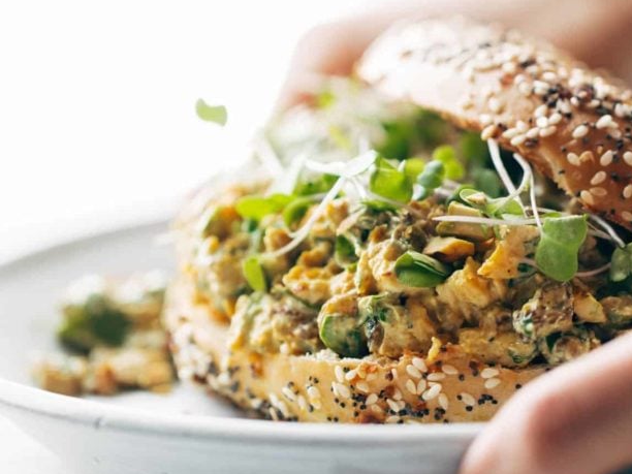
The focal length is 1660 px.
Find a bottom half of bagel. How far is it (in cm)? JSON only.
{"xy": [335, 376], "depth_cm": 29.0}
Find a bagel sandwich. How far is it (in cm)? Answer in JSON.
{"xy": [453, 229], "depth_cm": 29.3}
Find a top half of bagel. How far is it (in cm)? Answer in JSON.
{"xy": [593, 138], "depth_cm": 29.8}
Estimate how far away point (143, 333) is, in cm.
37.3
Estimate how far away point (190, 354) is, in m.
0.329
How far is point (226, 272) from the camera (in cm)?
32.4
